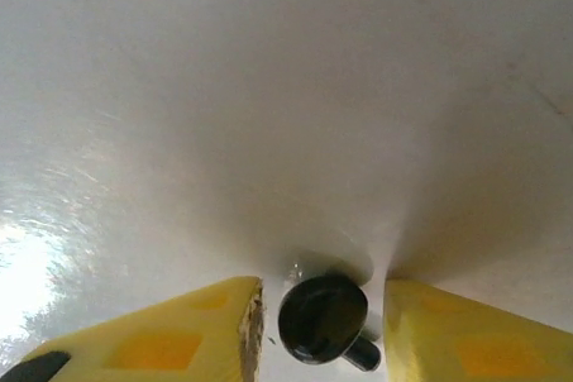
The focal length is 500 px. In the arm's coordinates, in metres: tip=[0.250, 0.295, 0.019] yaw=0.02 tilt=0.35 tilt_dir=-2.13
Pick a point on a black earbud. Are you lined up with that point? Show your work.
Black earbud: at (324, 311)
Where the gripper would land: (324, 300)
Offset right in the picture ≈ 0.001 m
Offset up in the picture ≈ 0.009 m, after correcting for the viewing angle (in raw pixels, the point is below the landing spot)
Picture right, in the arm's axes = (cos(yaw), sin(yaw)) = (cos(0.02), sin(0.02)) = (1.000, 0.020)
Picture up, in the arm's axes = (-sin(yaw), cos(yaw)) = (-0.020, 1.000)
Move = offset right × picture right + offset up × picture up = 0.001 × (1.000, 0.020) + 0.009 × (-0.020, 1.000) = (0.001, 0.009) m
Goal = tip + move = (0.250, 0.295) + (0.001, 0.009) = (0.251, 0.304) m
Distance to move = √(0.001² + 0.009²) = 0.009 m
Lined up (within 0.02 m)? 0.009 < 0.02, so yes
